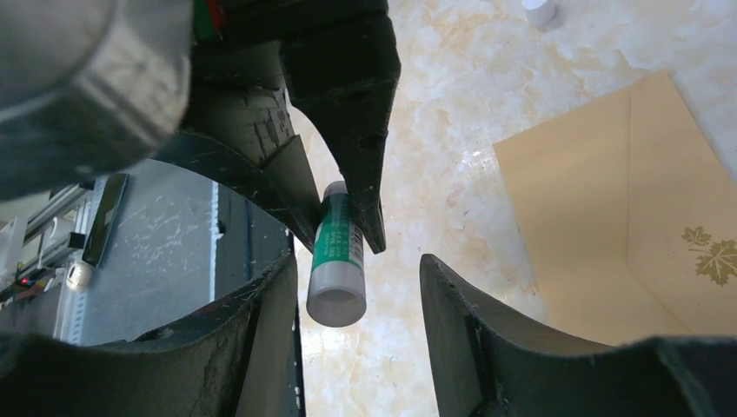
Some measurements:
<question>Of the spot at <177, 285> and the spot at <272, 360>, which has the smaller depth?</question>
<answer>the spot at <272, 360></answer>
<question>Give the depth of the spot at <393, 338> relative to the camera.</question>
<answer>29.0 centimeters</answer>
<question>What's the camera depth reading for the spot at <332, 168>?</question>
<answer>37.5 centimeters</answer>
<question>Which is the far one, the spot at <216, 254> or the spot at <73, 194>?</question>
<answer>the spot at <73, 194></answer>
